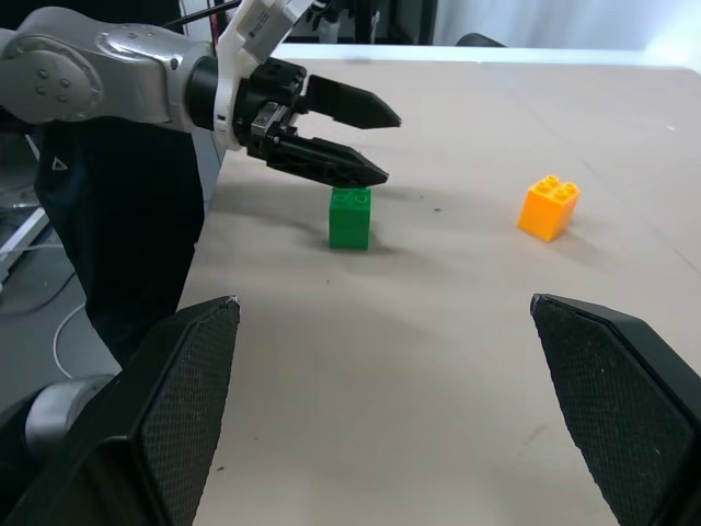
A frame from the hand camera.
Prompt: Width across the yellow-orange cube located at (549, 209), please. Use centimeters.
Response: roughly 4.3cm

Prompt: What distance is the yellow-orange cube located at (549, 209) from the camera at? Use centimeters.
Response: roughly 33.5cm

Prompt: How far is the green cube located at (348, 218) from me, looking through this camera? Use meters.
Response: roughly 0.317m

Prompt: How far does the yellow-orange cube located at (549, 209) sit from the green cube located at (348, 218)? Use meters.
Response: roughly 0.157m

